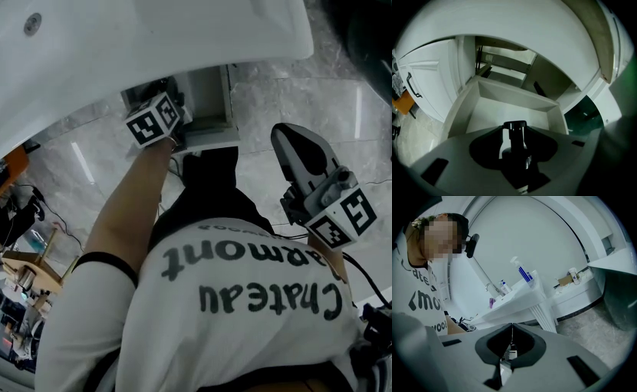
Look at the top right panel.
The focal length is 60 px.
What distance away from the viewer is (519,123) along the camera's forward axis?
0.281ft

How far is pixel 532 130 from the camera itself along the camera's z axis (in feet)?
0.23
